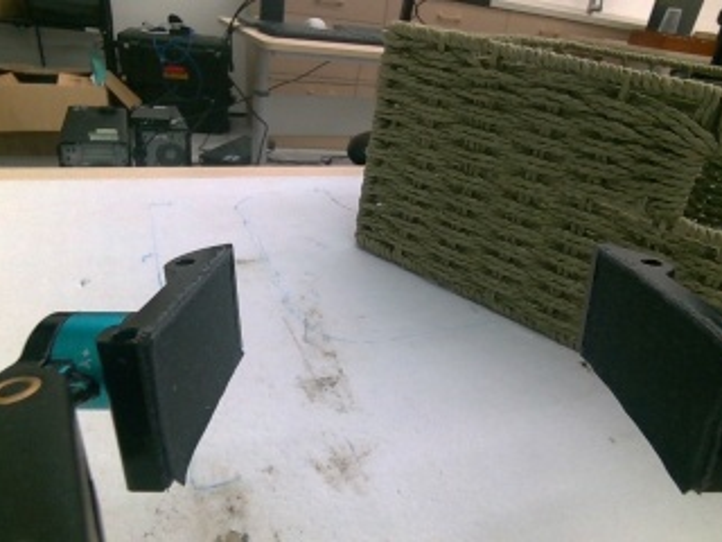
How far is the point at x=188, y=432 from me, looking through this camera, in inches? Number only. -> 3.1
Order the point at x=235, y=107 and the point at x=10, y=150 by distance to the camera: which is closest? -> point at x=10, y=150
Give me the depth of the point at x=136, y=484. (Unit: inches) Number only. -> 2.9
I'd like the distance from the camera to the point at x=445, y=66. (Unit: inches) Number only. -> 9.1
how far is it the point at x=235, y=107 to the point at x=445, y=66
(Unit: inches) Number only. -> 110.3
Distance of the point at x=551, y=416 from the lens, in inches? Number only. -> 7.4
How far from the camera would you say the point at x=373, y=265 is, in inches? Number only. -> 10.9
